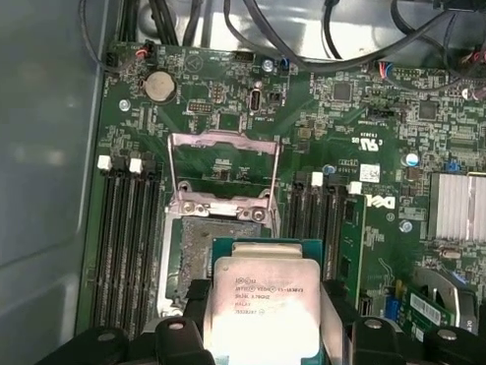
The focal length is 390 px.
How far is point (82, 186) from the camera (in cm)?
25.4
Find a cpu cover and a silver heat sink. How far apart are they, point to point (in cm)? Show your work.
Cpu cover: at (223, 142), depth ≈ 26.2 cm
Silver heat sink: at (466, 207), depth ≈ 24.8 cm
Gap in the image plane ≈ 16.2 cm
Depth gap = 26.2 − 24.8 = 1.4 cm
Straight-line distance = √(gap in the image plane² + depth gap²) = √(16.2² + 1.4²) = 16.3 cm
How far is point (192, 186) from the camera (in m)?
0.261
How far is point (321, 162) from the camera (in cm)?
26.0
